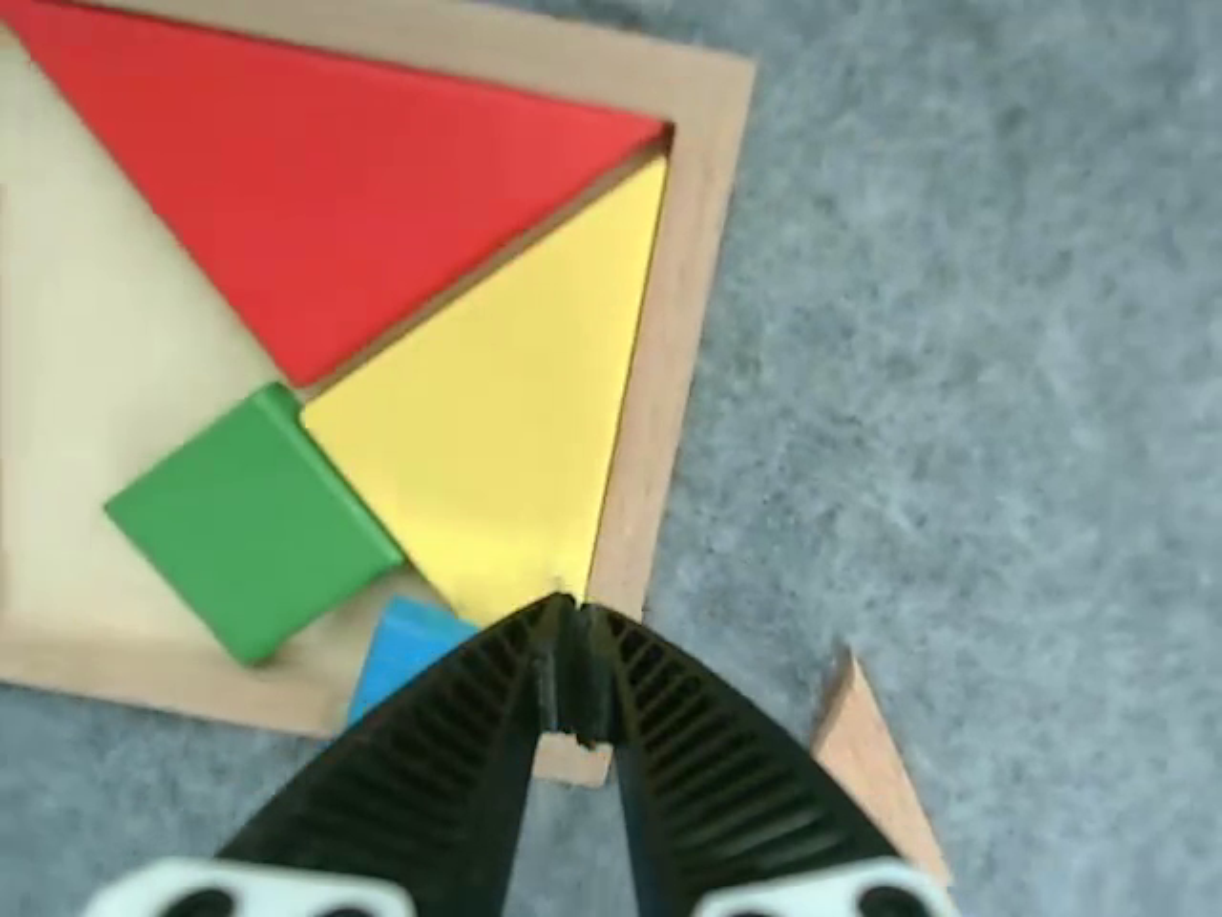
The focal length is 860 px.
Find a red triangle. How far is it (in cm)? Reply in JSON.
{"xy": [333, 186], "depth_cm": 12.5}
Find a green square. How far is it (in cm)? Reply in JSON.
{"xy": [243, 516], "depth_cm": 13.7}
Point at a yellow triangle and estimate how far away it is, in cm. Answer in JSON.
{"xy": [472, 434], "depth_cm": 13.4}
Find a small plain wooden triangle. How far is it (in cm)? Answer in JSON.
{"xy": [854, 749], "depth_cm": 14.7}
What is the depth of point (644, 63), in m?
0.121
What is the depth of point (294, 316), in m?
0.129
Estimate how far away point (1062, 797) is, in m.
0.157
